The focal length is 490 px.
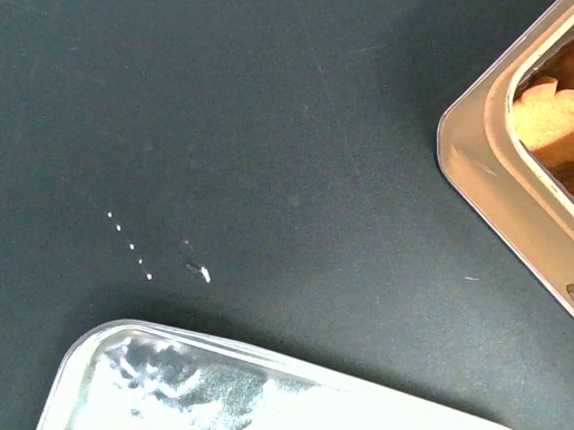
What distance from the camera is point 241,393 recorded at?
0.181 m

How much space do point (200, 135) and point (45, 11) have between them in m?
0.070

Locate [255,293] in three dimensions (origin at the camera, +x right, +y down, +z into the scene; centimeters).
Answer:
(-1.1, 3.0, 18.6)

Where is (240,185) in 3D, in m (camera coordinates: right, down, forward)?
(-0.017, -0.011, 0.186)

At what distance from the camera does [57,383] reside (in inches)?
6.95

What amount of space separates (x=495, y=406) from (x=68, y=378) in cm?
16.4

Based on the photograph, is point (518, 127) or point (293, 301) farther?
point (293, 301)

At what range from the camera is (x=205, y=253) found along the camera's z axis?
185 mm

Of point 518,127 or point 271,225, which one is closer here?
point 518,127

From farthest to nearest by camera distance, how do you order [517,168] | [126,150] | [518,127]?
[126,150] > [518,127] > [517,168]

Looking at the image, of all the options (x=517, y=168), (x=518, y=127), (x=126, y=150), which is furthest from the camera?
(x=126, y=150)

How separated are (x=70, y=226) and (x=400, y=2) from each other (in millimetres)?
152

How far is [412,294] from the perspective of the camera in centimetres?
18.9

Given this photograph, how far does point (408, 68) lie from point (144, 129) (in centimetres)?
10.4

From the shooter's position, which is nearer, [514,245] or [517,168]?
[517,168]

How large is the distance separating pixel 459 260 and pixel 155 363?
123 millimetres

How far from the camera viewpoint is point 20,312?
182 millimetres

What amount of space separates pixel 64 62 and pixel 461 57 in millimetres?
152

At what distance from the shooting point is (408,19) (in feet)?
0.627

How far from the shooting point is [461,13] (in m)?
0.192

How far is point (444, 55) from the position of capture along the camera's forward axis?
0.629ft

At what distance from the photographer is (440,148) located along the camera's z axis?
0.607 ft

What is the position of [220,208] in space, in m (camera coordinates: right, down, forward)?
(-0.024, -0.002, 0.186)
